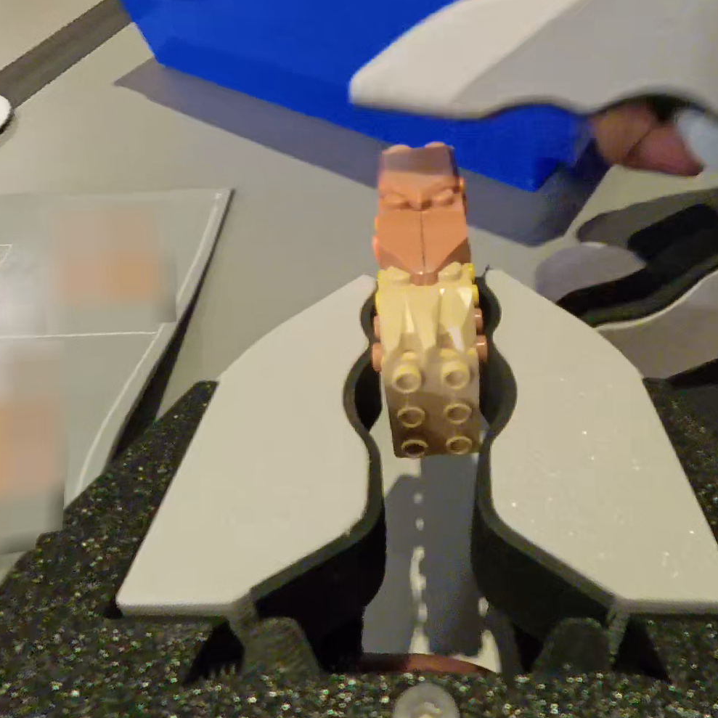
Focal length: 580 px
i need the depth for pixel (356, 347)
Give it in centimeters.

Around 10.3 cm

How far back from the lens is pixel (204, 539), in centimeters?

Around 7.4 cm

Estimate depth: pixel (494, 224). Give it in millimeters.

Around 254 mm

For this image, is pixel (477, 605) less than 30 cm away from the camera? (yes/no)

Yes

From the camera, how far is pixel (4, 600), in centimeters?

Around 7.1 cm

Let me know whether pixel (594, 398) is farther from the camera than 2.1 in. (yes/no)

Yes

